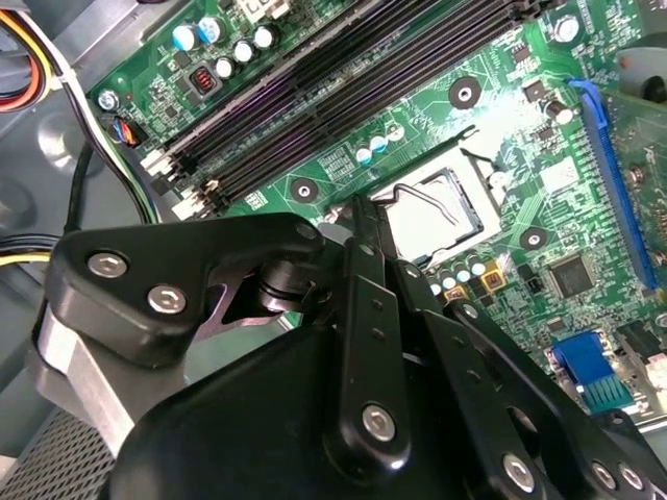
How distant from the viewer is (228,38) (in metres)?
0.150

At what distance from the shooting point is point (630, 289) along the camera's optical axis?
19.9 centimetres

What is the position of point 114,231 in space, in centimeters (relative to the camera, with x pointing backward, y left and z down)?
(-8.2, 4.3, -0.3)

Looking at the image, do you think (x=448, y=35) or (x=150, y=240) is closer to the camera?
(x=150, y=240)

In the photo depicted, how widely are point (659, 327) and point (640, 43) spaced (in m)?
0.154

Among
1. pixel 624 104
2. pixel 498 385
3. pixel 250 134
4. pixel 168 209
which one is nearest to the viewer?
pixel 498 385

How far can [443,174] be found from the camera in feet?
0.559

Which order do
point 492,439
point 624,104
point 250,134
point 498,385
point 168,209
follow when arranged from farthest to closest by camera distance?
1. point 168,209
2. point 250,134
3. point 624,104
4. point 498,385
5. point 492,439

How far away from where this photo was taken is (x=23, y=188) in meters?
0.198

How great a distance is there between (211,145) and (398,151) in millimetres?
76

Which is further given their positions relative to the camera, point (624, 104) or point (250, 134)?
point (250, 134)

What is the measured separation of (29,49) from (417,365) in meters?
0.156

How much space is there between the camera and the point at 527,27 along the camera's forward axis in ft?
0.478

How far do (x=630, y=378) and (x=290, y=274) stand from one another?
0.192 metres

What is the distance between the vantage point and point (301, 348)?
8.0 cm

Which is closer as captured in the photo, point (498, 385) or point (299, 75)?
point (498, 385)

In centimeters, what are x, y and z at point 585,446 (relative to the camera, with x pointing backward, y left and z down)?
(-8.3, -5.2, 4.1)

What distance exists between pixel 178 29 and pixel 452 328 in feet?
0.438

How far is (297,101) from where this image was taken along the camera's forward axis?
15.7 cm

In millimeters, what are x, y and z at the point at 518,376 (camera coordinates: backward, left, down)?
(-101, -46, 32)

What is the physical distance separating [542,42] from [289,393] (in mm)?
151

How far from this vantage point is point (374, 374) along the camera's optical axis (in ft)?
0.241

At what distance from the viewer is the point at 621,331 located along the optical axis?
8.22 inches
